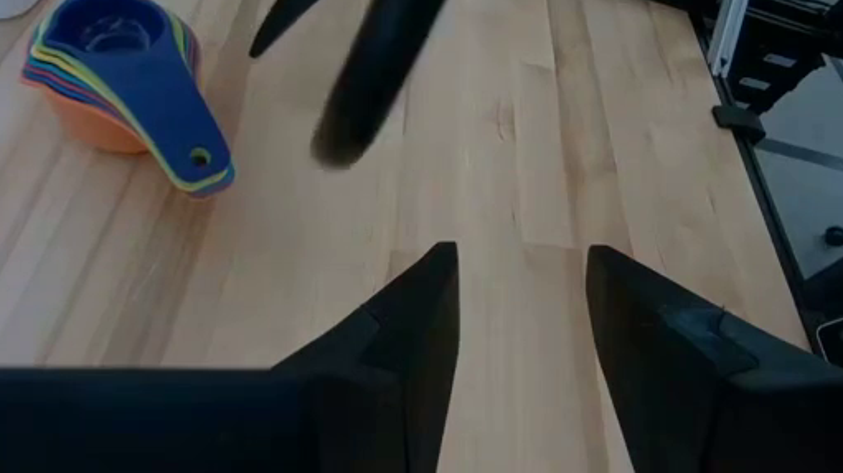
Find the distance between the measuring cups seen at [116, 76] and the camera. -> 27 centimetres
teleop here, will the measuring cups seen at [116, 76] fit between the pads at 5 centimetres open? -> Nope
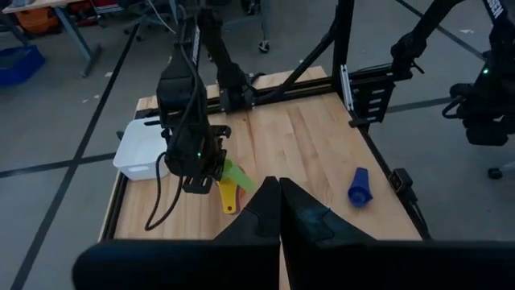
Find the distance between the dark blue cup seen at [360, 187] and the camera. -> 65 centimetres
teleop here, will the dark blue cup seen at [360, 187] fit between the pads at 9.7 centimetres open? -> Yep
